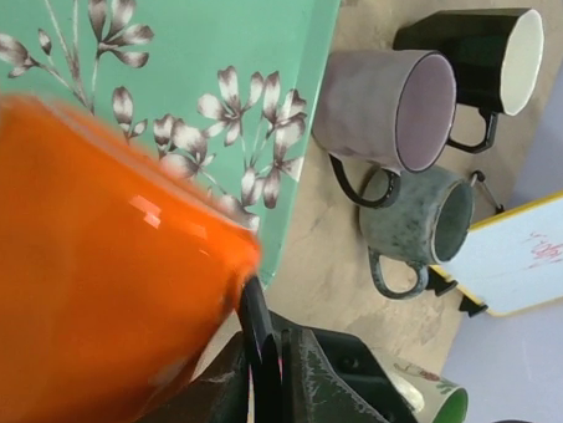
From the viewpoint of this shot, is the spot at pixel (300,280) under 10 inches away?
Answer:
no
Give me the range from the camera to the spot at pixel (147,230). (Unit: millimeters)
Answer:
About 136 millimeters.
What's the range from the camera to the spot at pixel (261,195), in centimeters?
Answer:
It's 41.0 centimeters away.
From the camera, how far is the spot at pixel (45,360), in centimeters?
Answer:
Close to 12.7 centimeters.
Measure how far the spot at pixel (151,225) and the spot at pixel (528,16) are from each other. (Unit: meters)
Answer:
It's about 0.401 meters.
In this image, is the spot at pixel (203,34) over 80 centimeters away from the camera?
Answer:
no
